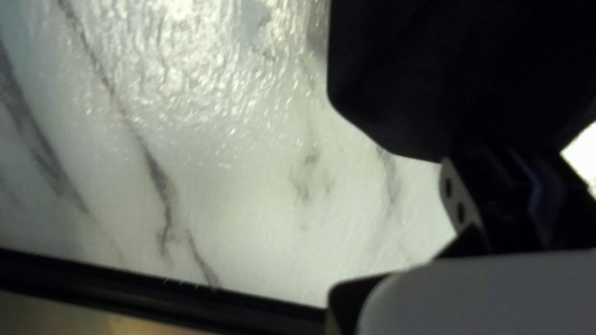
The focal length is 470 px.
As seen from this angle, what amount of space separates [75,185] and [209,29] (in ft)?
0.363

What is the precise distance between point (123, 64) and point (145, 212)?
0.257ft

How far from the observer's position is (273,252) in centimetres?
24.0

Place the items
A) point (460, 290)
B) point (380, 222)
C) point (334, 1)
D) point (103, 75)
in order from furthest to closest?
point (380, 222) > point (103, 75) > point (334, 1) > point (460, 290)

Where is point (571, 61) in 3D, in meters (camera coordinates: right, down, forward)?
(0.085, -0.033, 0.151)

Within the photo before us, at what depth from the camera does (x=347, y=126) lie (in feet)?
0.630

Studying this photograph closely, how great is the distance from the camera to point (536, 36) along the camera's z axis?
155 millimetres

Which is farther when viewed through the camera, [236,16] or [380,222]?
[380,222]

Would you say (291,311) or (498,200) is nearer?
(498,200)

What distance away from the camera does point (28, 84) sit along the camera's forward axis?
0.660ft

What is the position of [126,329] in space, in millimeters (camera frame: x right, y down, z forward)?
(-109, 104, 313)

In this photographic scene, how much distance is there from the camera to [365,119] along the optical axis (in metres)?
0.178

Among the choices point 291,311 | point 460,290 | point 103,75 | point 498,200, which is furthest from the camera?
point 291,311

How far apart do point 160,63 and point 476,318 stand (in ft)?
0.499

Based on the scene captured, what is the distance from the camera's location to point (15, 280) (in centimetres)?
26.8

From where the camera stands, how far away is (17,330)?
0.334 meters

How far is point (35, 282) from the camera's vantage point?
10.50 inches

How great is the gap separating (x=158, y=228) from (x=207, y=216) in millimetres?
29

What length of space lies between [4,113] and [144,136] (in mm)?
63

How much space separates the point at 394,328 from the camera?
0.074 m

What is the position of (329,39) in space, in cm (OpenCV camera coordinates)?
(1.1, -4.4, 16.7)

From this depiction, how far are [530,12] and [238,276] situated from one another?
0.592 ft

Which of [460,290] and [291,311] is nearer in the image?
[460,290]
